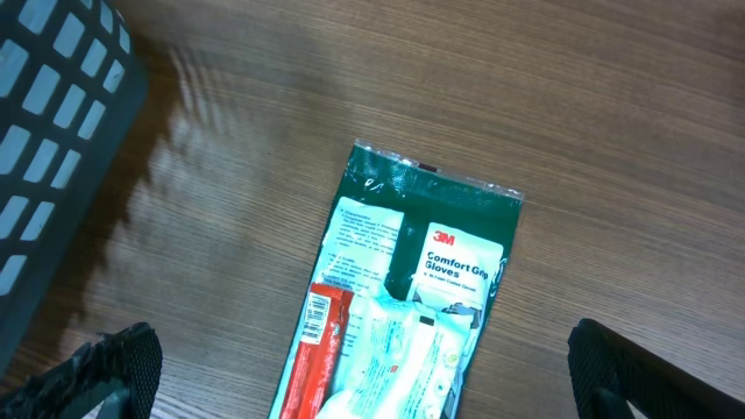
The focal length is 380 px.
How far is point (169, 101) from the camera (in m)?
0.309
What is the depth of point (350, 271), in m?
0.276
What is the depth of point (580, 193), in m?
0.306
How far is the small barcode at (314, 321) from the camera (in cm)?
24.8
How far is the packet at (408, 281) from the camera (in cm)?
28.3
